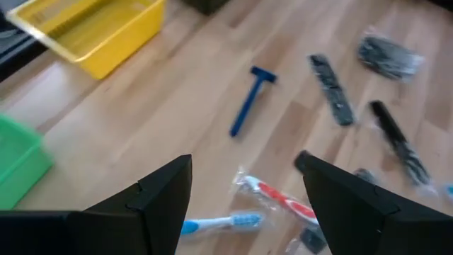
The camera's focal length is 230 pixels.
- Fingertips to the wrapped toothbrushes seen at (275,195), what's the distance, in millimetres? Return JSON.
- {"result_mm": 169}
